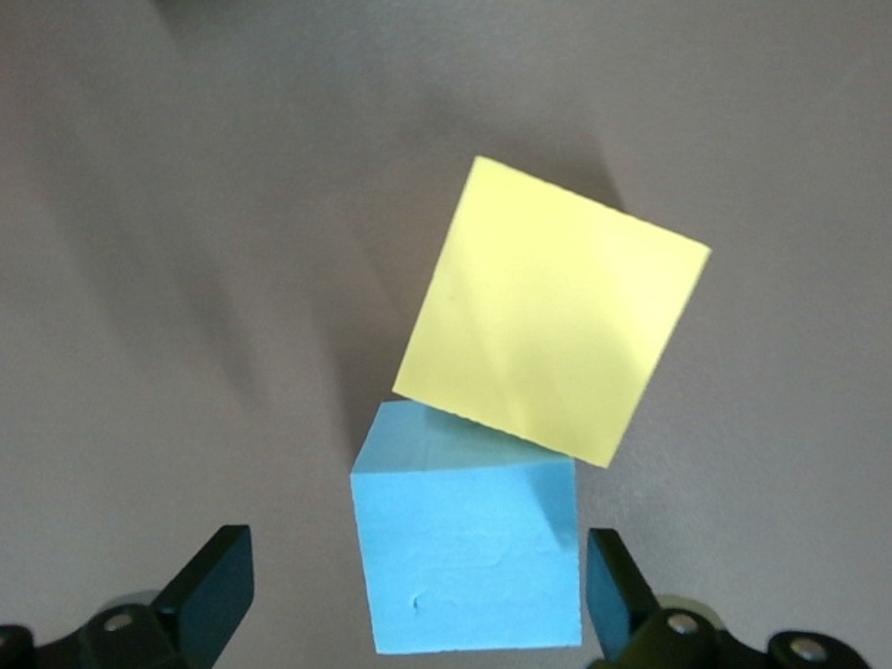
### Find how much the light blue cube near (468,552) is above or below the end effector axis, per the wrist camera.
Up: 0.8 centimetres

### The light blue cube near (468,552), left or right of the fingertips, and how much?
Right: 1.4 centimetres

